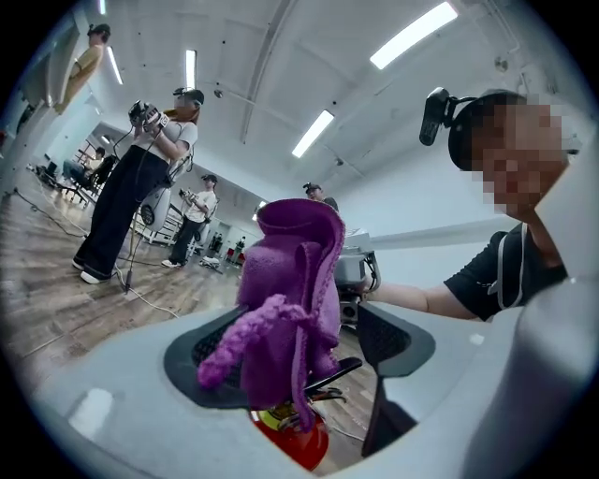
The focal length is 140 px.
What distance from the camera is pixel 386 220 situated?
1962mm

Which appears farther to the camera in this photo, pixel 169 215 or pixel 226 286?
pixel 169 215

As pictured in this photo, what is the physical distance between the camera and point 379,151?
2.257 m

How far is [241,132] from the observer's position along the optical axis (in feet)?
10.064

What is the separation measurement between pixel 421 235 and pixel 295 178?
3.496m

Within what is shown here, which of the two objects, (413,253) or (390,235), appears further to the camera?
(390,235)

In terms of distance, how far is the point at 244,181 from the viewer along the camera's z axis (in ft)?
11.127

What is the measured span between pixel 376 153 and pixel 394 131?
0.556 metres

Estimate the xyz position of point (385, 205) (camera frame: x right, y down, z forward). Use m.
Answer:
(1.358, -0.501, 2.079)

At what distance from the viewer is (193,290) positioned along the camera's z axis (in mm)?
1300

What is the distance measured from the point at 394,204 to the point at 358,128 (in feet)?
4.992

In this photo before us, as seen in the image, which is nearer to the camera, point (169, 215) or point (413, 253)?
point (413, 253)

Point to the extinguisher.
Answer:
(291, 440)

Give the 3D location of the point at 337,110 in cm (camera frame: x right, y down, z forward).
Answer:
(64.6, -224.0, 200.3)

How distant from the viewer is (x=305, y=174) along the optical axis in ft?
12.237

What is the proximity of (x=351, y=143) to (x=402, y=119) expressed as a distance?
1.055 meters

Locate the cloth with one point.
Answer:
[291, 299]

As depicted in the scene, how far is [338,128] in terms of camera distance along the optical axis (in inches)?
88.75

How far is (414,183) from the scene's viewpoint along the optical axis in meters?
1.703
